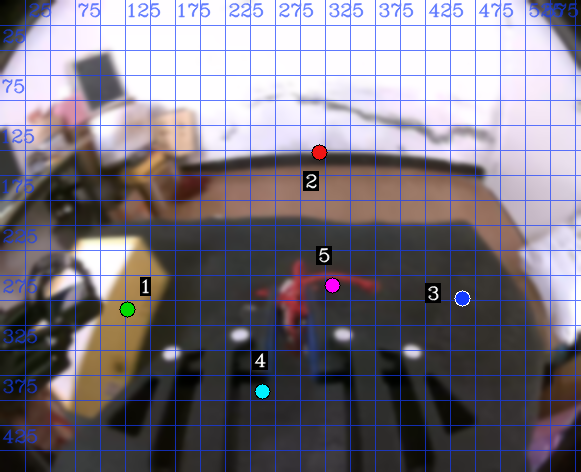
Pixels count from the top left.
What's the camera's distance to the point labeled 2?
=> Its depth is about 57.3 inches.
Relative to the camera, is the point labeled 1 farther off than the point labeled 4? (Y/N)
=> Y.
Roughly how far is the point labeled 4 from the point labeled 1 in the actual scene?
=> Best guess: 9.3 inches.
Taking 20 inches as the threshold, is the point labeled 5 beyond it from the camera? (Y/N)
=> N.
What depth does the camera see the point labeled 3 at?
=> It's about 10.4 inches away.
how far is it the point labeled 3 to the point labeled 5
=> Approximately 8.6 inches.
